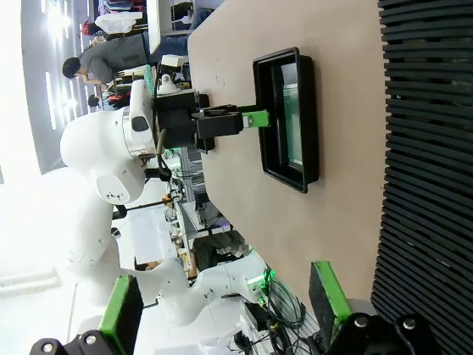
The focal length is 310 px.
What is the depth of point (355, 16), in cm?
26.8
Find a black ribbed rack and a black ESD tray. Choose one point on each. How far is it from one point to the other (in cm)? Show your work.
Black ribbed rack: at (442, 270), depth ≈ 21.4 cm
Black ESD tray: at (282, 73), depth ≈ 44.2 cm
Difference in the image plane ≈ 27.1 cm
Depth difference = 44.2 − 21.4 = 22.8 cm
Straight-line distance = √(difference in the image plane² + depth difference²) = √(27.1² + 22.8²) = 35.4 cm
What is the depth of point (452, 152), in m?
0.19
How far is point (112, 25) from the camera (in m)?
3.47
